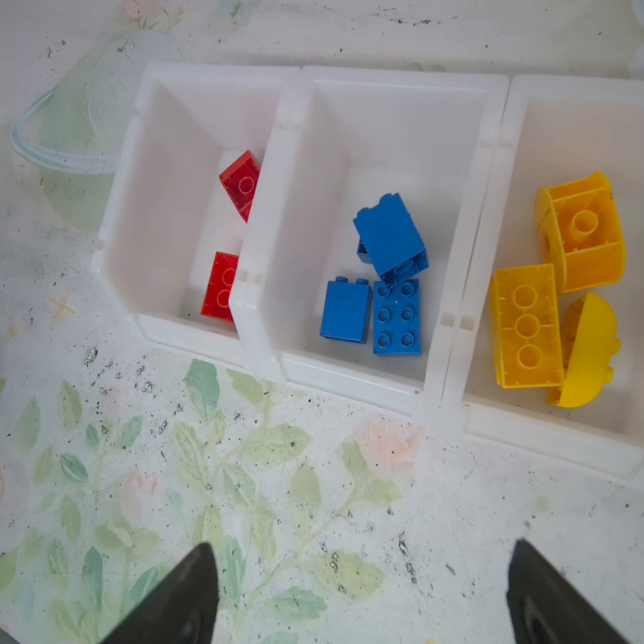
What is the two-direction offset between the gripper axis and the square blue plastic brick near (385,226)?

right by 1.1 centimetres / up by 4.8 centimetres

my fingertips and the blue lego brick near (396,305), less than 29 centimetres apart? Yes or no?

yes

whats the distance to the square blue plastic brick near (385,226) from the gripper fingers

approx 17.3 centimetres

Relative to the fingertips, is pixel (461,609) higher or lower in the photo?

lower

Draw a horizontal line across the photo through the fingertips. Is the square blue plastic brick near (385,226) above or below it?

above

